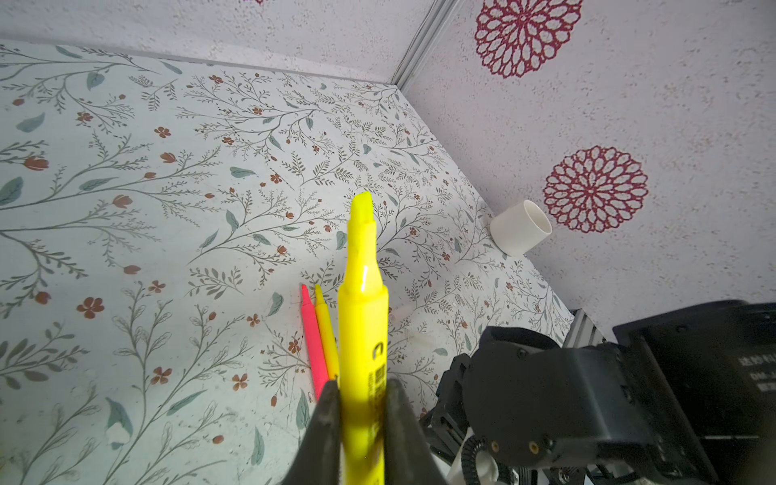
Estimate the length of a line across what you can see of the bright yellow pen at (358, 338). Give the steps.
Physical size ≈ 1.4 cm
Edge pixels: (338, 338), (387, 338)
Size in pixels = 387 - 338 = 49 px
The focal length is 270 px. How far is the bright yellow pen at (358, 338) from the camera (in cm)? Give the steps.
Distance from the camera = focal length * physical size / size in pixels = 270 * 1.4 / 49 = 7.7 cm
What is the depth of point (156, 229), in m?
0.28
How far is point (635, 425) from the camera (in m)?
0.13
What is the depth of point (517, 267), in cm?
60.0
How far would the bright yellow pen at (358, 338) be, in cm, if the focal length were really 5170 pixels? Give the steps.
Distance from the camera = focal length * physical size / size in pixels = 5170 * 1.4 / 49 = 147.7 cm
